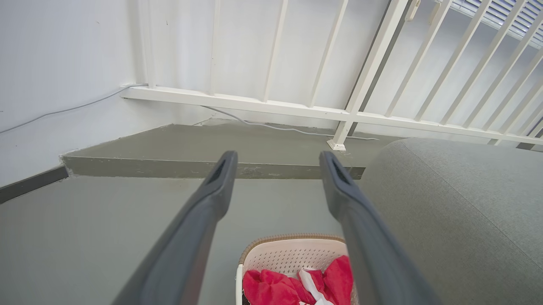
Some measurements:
Input: The spot at (x=459, y=237) — depth (millimetres)?
Output: Maybe 387 millimeters.
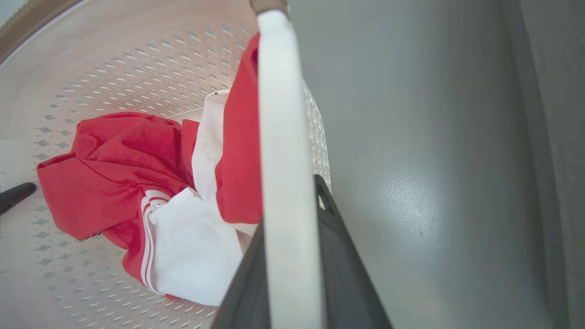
Input: The spot at (x=411, y=269) — depth (millimetres)?
Output: Maybe 168 millimeters.
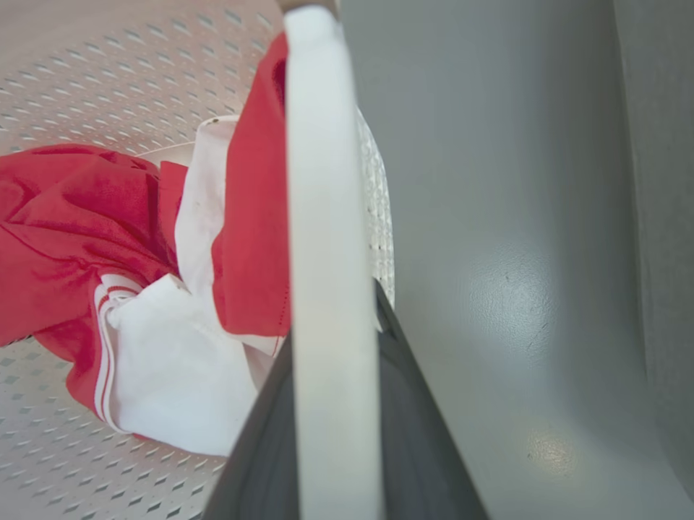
Input: The spot at (x=447, y=347) — depth (millimetres)?
Output: Maybe 182 millimeters.
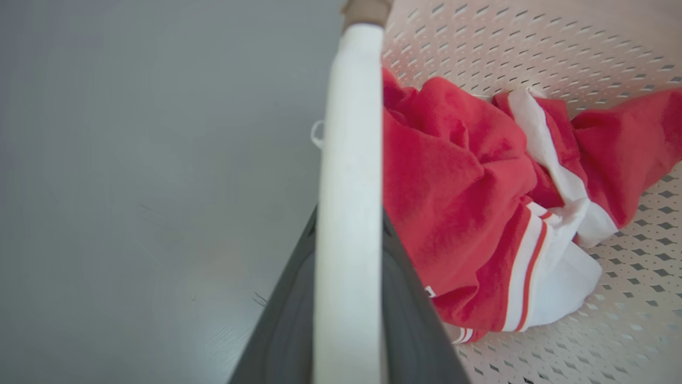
Input: The spot at (x=96, y=110) — depth (millimetres)?
Output: Maybe 151 millimeters.
